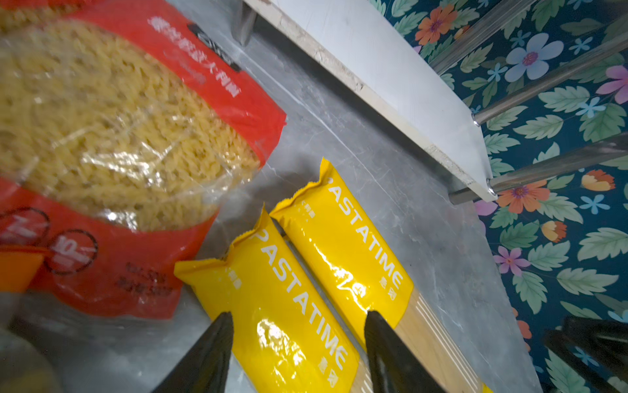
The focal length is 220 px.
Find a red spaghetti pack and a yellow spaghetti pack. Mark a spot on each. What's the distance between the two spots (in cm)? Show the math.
Red spaghetti pack: pixel (138, 123), depth ≈ 14.6 cm
Yellow spaghetti pack: pixel (339, 242), depth ≈ 20.2 cm
Offset in the image plane ≈ 16.6 cm
Depth offset = 20.2 - 14.6 = 5.6 cm
Distance = √(offset in the image plane² + depth offset²) = √(16.6² + 5.6²) = 17.5 cm
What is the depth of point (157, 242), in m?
0.141
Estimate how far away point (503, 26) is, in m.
0.511
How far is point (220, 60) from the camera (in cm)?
18.6
